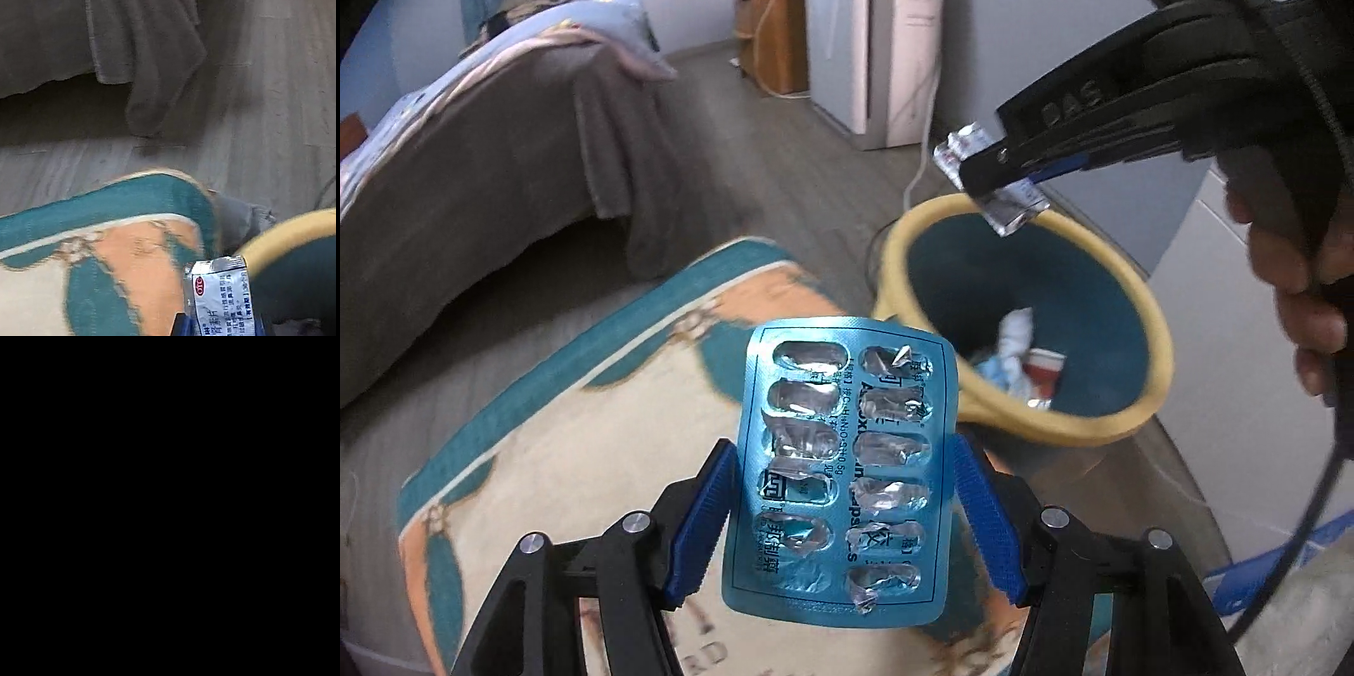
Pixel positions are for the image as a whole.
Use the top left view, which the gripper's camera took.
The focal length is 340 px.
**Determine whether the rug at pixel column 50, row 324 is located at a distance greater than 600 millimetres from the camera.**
no

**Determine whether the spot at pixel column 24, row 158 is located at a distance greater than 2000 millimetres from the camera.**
no

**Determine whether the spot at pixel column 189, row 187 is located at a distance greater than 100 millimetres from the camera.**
yes

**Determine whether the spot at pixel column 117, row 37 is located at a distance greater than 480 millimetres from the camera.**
yes

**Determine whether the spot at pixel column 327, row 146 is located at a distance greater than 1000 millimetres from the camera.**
no

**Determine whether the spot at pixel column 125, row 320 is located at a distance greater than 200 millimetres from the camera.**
yes

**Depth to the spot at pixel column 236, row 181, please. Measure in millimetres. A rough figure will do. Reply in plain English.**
Seen from the camera, the spot at pixel column 236, row 181 lies at a depth of 625 millimetres.

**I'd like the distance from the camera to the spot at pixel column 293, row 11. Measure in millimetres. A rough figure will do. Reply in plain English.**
The spot at pixel column 293, row 11 lies at roughly 1051 millimetres from the camera.

